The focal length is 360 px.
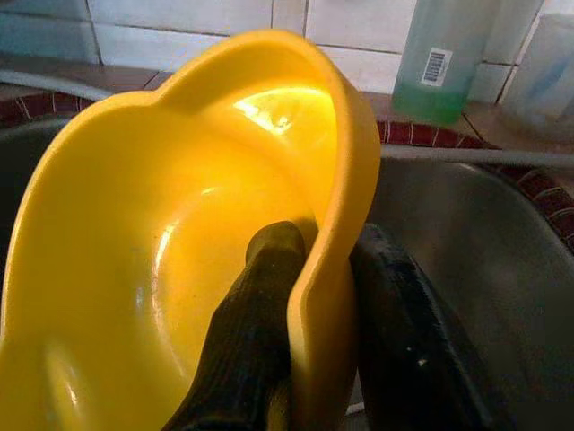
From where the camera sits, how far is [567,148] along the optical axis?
0.916 feet

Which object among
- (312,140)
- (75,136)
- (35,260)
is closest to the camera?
(312,140)

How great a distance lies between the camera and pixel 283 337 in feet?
0.188

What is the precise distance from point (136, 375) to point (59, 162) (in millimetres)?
82

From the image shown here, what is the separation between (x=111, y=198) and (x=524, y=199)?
0.813ft

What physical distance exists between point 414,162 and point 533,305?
0.389 ft

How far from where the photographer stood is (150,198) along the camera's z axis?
0.132 meters

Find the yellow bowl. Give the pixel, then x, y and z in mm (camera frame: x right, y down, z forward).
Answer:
[180,225], at (-40, 6, 137)

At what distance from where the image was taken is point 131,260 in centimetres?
13.8

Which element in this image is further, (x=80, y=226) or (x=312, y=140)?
(x=80, y=226)

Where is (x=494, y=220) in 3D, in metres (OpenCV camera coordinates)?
(0.148, 0.007, 0.254)

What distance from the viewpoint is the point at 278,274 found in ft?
0.228

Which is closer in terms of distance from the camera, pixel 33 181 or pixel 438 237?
pixel 33 181

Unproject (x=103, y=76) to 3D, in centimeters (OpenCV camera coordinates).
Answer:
(-15.4, -11.4, 30.6)

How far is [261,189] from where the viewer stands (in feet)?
0.385

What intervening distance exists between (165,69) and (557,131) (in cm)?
32.8

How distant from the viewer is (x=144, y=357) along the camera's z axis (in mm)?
138

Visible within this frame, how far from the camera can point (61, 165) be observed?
4.64 inches
